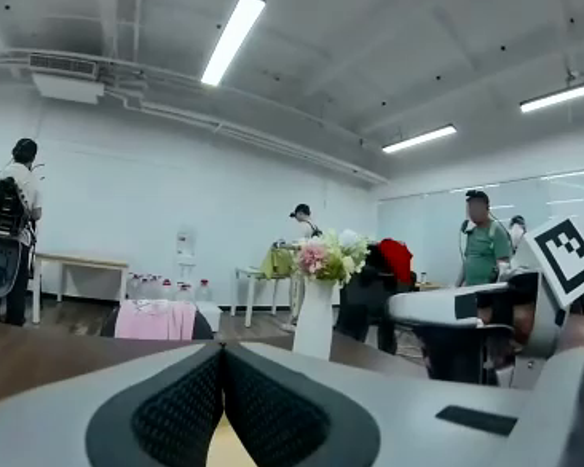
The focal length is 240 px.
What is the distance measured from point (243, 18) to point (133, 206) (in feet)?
8.22

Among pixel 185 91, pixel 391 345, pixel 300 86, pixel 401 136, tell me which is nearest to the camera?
pixel 391 345

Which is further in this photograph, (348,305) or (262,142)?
(262,142)

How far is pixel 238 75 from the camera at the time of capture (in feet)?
10.33

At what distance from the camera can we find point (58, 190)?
2.06 metres

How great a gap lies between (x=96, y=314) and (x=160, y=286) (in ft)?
2.77

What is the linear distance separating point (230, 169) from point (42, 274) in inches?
120.71

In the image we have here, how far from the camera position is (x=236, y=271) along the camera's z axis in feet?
10.59

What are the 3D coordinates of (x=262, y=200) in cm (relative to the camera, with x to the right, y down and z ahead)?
(-45.4, -53.3, 380.5)

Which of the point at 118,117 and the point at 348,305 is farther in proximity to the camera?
the point at 118,117

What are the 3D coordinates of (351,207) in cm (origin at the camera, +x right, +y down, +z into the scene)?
(121.2, -50.5, 501.6)

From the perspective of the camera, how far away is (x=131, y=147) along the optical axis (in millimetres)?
2653

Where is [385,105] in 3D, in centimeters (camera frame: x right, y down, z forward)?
(172.0, -216.4, 401.7)

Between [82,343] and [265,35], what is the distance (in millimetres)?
3401

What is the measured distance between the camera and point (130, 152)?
8.666ft

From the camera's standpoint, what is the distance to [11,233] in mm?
931

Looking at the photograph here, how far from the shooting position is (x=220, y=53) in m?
1.79

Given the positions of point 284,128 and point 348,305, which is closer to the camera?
point 348,305

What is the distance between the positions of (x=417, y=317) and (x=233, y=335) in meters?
2.59

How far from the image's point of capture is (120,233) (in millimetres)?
2542

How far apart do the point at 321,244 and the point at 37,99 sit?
4068mm

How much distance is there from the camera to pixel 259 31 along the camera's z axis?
237.4cm

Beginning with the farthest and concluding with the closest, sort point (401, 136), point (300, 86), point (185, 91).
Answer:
point (401, 136)
point (300, 86)
point (185, 91)
